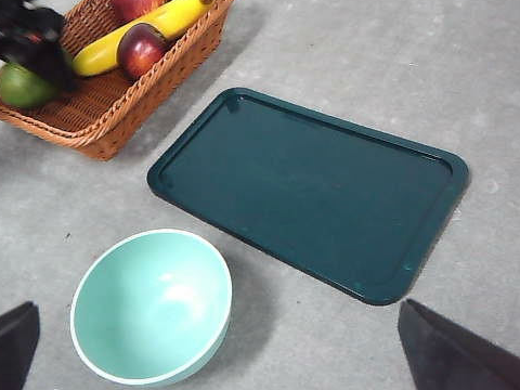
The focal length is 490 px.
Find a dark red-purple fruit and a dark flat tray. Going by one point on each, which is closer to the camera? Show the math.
Dark red-purple fruit: pixel (143, 48), depth ≈ 53.4 cm
Dark flat tray: pixel (309, 189), depth ≈ 44.6 cm
Comparison: 44.6 < 53.4
Closer to the camera: dark flat tray
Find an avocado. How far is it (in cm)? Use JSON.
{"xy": [24, 85], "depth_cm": 53.3}
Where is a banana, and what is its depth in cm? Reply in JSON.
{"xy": [181, 14], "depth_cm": 56.4}
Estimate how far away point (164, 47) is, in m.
0.55
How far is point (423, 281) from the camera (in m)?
0.38
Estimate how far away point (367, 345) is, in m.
0.36
